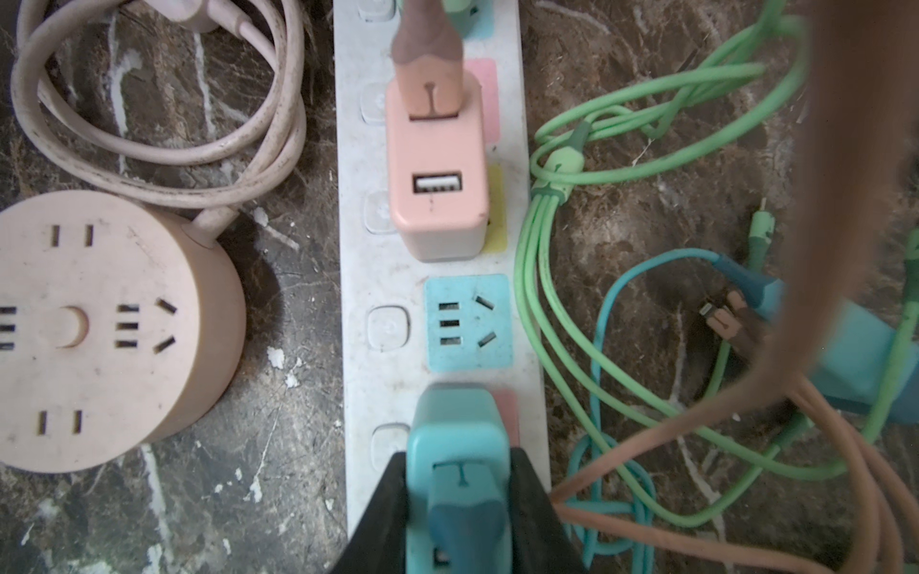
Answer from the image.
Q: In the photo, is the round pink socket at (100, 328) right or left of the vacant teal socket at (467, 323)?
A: left
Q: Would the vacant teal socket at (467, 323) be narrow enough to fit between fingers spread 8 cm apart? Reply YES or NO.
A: YES.
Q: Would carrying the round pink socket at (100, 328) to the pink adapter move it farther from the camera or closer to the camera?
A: closer
